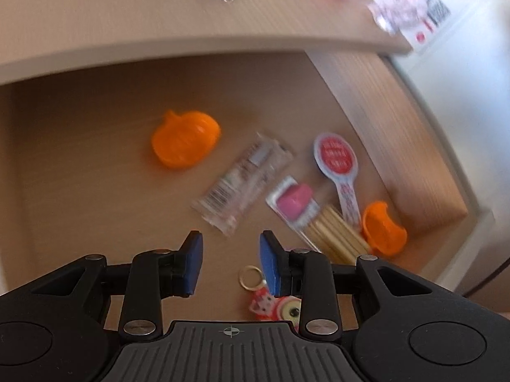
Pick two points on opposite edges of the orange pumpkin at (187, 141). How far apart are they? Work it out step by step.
Real size ≈ 5.6 cm
Edge pixels: (160, 123), (208, 155)
Size in pixels = sqrt((208 - 160)^2 + (155 - 123)^2) = 58 px
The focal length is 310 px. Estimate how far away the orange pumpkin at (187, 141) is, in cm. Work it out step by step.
Depth = focal length * real size / size in pixels = 310 * 5.6 / 58 = 29.9 cm
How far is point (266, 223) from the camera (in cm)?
29.7
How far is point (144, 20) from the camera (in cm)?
16.4
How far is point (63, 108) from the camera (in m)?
0.28
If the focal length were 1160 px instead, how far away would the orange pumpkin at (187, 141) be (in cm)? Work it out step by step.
Depth = focal length * real size / size in pixels = 1160 * 5.6 / 58 = 112.0 cm
